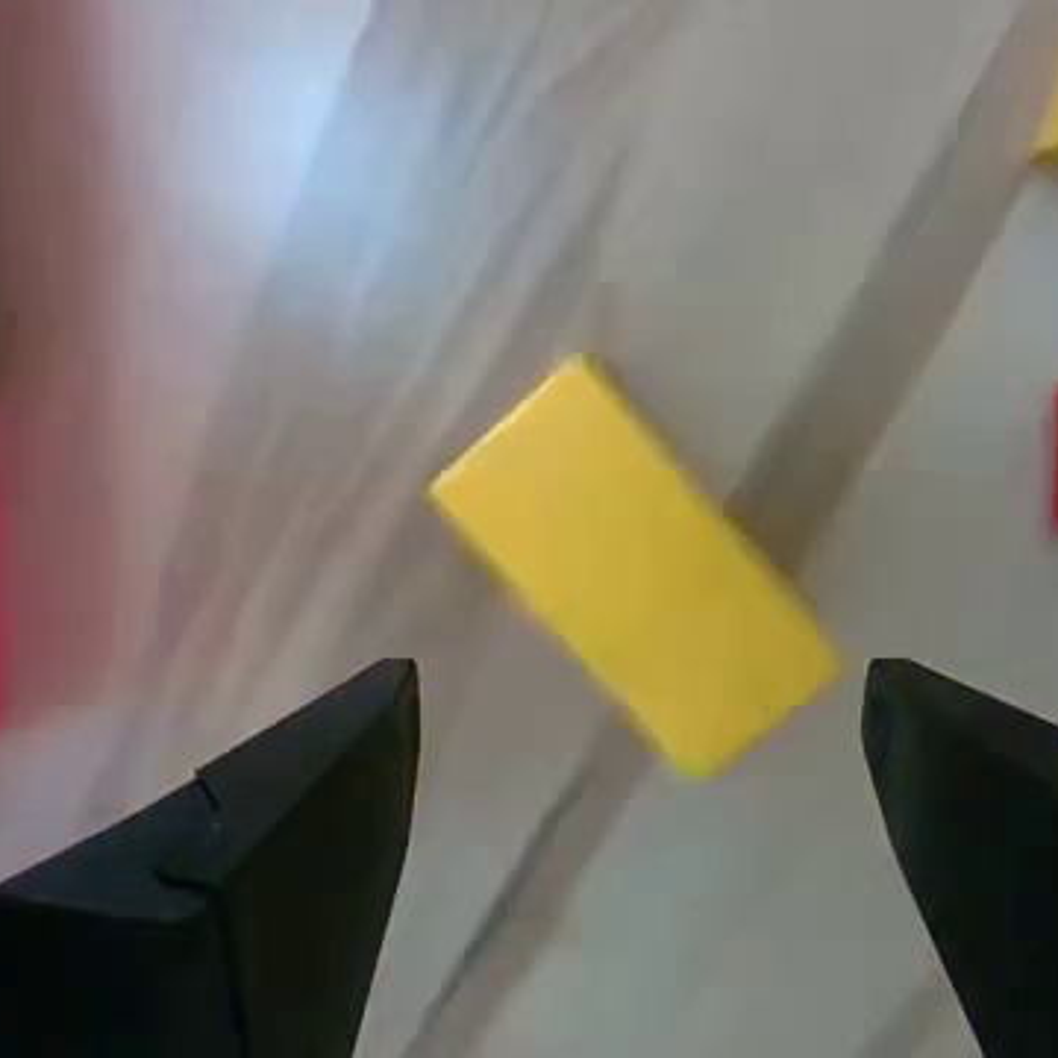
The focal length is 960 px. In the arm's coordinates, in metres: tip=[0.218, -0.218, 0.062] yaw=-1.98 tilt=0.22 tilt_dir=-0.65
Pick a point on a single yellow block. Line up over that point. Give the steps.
Single yellow block: at (630, 568)
Spot straight below the gripper: (605, 647)
Gap right in the image ~ 0.004 m
Gap up in the image ~ 0.011 m
Image right, in the arm's axes = (cos(yaw), sin(yaw)) = (cos(-1.98), sin(-1.98)) = (-0.398, -0.917)
Image up, in the arm's axes = (-sin(yaw), cos(yaw)) = (0.917, -0.398)
Move = gap right * image right + gap up * image up = 0.004 * (-0.398, -0.917) + 0.011 * (0.917, -0.398) = (0.008, -0.008) m
Goal = tip + move = (0.218, -0.218) + (0.008, -0.008) = (0.226, -0.226) m
Length of the move = sqrt(0.008**2 + (-0.008)**2) = 0.011 m
Lined up to begin with (within 0.02 m)? 0.011 < 0.02, so yes
